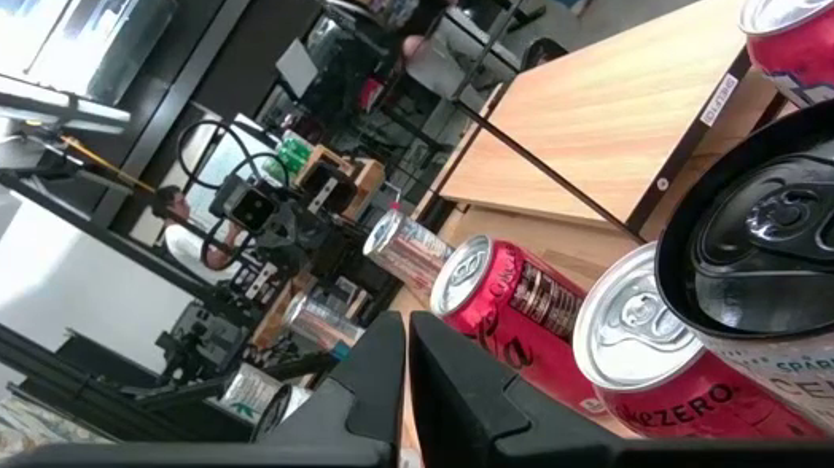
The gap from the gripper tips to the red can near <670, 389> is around 0.095 m.
